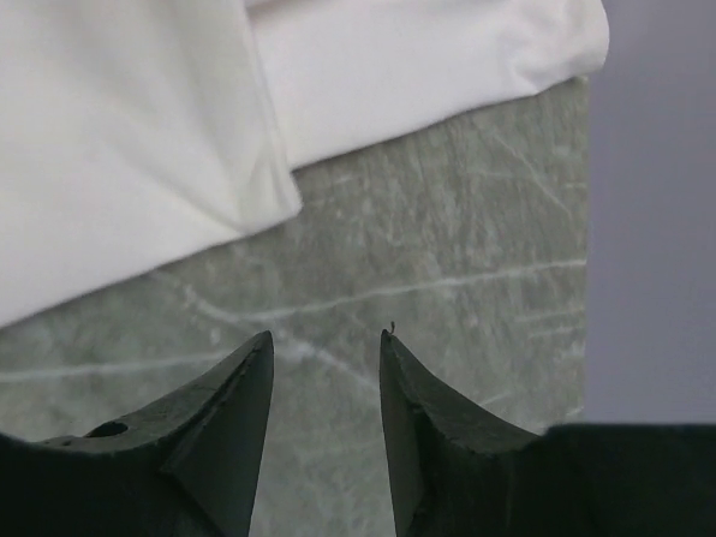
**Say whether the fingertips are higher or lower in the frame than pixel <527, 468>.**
higher

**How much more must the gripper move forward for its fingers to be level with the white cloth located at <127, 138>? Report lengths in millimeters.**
105 millimeters

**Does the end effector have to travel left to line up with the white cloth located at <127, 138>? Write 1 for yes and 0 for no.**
1

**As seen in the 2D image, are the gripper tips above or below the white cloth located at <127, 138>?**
below

